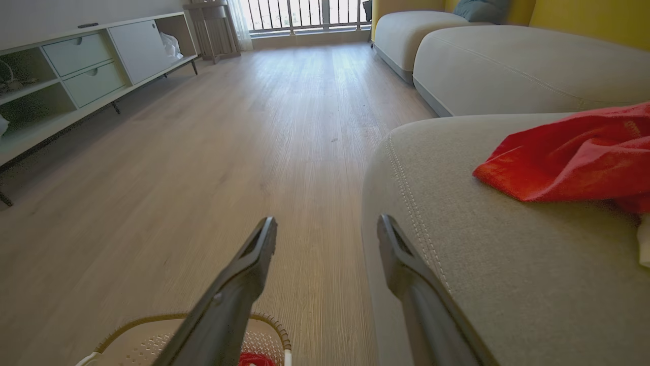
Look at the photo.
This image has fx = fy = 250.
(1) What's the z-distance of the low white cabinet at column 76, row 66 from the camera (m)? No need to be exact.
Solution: Its depth is about 1.19 m.
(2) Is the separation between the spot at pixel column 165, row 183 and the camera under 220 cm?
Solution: Yes
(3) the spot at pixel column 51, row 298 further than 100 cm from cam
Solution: No
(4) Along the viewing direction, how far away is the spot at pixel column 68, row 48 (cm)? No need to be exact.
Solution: The depth is 114 cm.
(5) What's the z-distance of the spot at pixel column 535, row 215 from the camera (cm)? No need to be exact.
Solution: That's 21 cm.
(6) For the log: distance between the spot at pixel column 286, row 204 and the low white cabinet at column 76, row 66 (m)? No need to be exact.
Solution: Estimated: 1.33 m.
